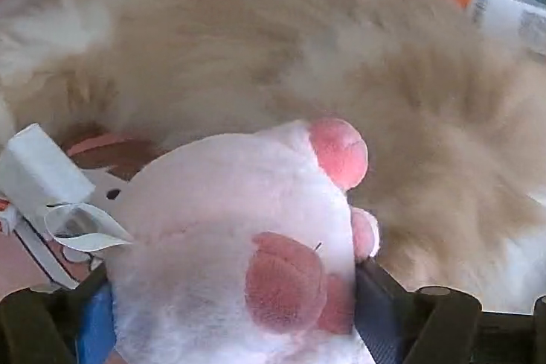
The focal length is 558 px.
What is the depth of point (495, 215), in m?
0.215
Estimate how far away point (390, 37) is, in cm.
29.0
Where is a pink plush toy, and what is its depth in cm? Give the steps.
Location: (251, 234)
Endpoints: (111, 284), (354, 274)
Size in pixels = √((354 - 111)² + (284 - 274)²) = 243 px
True size ≈ 5.1 cm
Depth = focal length × true size / size in pixels = 558 × 5.1 / 243 = 11.7 cm
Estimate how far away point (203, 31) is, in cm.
34.4
